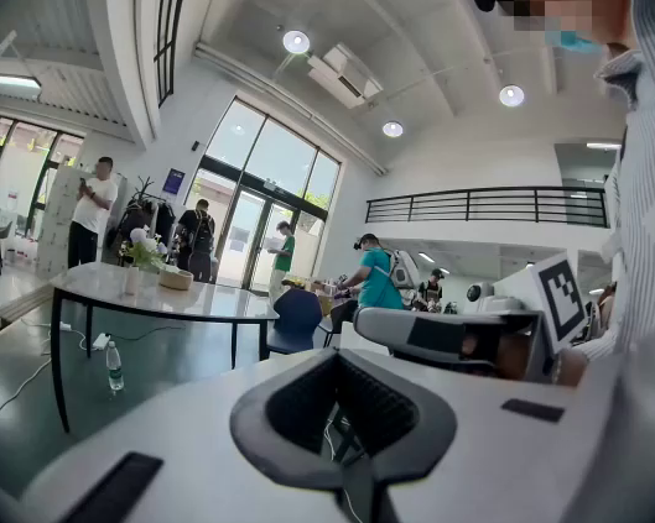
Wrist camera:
1. If you measured from the camera, would the surface at column 264, row 341 or the surface at column 238, row 186 be closer?
surface at column 264, row 341
2. If you measured from the camera, would the surface at column 384, row 139 or the surface at column 248, row 168 be closer?
surface at column 248, row 168
3. If you measured from the camera, would the surface at column 173, row 239 or the surface at column 487, row 173 be closer?
surface at column 173, row 239
4. For this image, is the surface at column 347, row 102 less than 3m away from the camera?
Nope
5. Distance, the surface at column 238, row 186 to the surface at column 248, row 168? (in m) Just the number.
0.51
